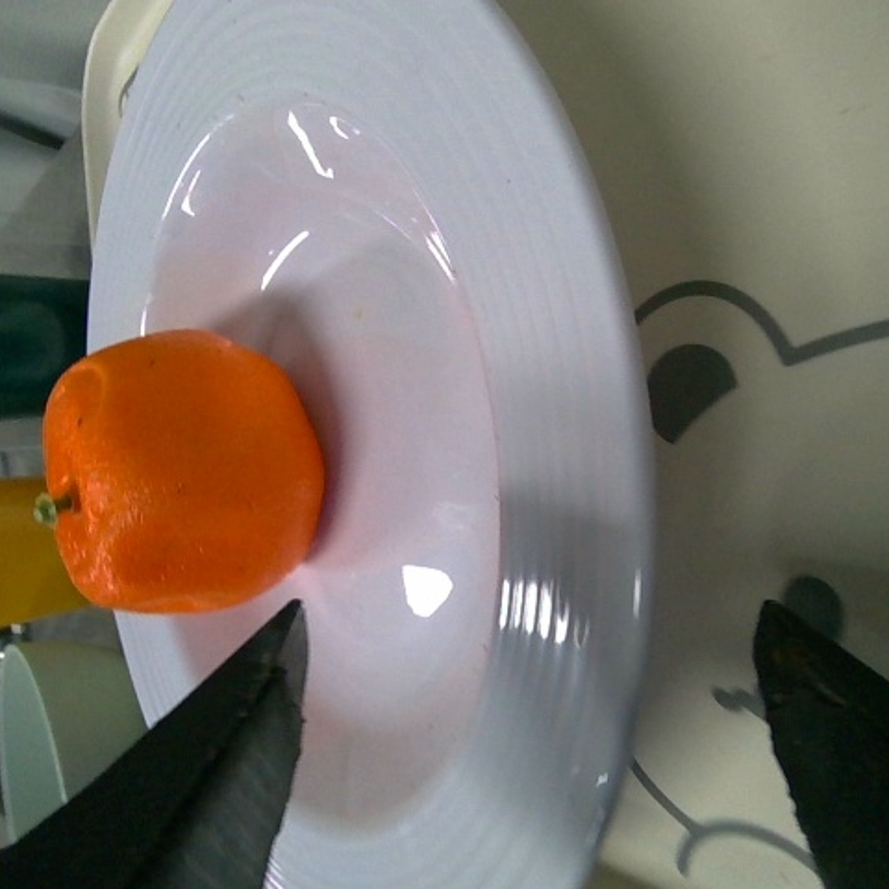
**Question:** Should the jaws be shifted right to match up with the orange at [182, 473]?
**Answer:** no

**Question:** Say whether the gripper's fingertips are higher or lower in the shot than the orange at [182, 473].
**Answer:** lower

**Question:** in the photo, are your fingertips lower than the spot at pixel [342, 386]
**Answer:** yes

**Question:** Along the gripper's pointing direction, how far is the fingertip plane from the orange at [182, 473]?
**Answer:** 6.1 cm

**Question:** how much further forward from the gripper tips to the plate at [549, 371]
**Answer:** 1.8 cm

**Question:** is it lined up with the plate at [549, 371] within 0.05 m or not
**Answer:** yes

